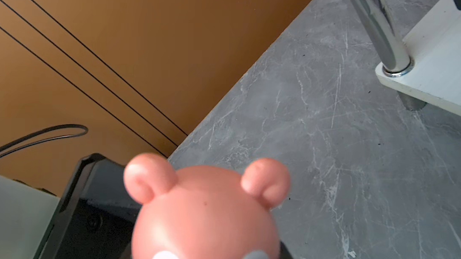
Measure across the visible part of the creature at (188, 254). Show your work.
Real span ~ 3.7 cm
Edge pixels: (132, 254), (278, 254)
Span in pixels = 278 - 132 = 146 px
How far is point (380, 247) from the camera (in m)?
0.286
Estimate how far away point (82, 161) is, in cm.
15.7
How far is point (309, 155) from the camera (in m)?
0.408
